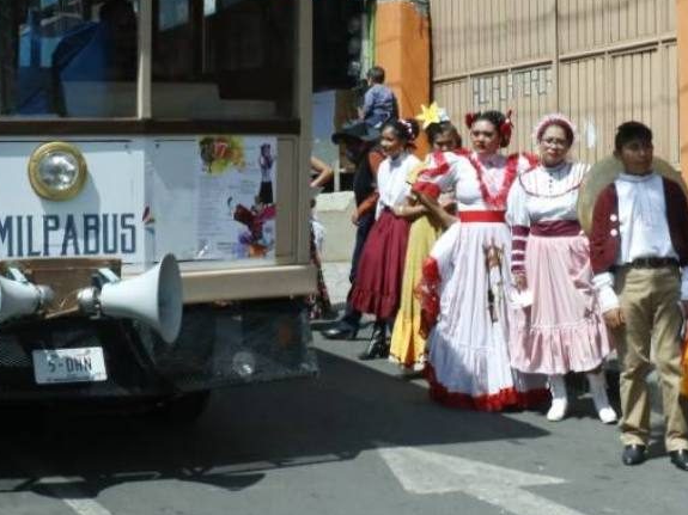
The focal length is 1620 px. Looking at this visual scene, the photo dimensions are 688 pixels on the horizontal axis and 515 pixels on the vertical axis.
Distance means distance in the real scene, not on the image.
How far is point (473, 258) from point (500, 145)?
2.43 ft

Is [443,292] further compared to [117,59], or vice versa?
[443,292]

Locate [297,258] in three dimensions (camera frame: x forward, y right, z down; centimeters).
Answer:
(821, -24, 1)

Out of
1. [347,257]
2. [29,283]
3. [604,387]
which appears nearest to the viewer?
[29,283]

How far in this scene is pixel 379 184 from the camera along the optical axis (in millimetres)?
11878

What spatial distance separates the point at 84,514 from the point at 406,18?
12563 millimetres

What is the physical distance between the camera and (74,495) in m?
7.50

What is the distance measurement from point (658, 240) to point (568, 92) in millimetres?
8232

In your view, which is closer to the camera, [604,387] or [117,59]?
[117,59]

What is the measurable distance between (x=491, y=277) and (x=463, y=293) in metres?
0.20

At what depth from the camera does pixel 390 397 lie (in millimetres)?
10459

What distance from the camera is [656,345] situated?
26.9ft

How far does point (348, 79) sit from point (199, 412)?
6.74 feet

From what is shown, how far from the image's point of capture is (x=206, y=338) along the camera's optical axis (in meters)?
7.84

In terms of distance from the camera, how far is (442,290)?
33.4ft

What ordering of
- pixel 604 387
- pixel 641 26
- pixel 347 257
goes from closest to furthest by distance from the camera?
pixel 604 387, pixel 641 26, pixel 347 257

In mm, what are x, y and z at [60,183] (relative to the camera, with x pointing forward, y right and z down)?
(7537, -1323, -346)

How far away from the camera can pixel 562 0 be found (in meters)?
16.1

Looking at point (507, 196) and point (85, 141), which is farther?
point (507, 196)

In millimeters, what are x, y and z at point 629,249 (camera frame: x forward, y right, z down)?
(8083, 1429, -42)

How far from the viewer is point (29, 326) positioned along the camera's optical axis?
7407 millimetres

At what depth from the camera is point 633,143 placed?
317 inches

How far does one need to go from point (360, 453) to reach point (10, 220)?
7.43 ft
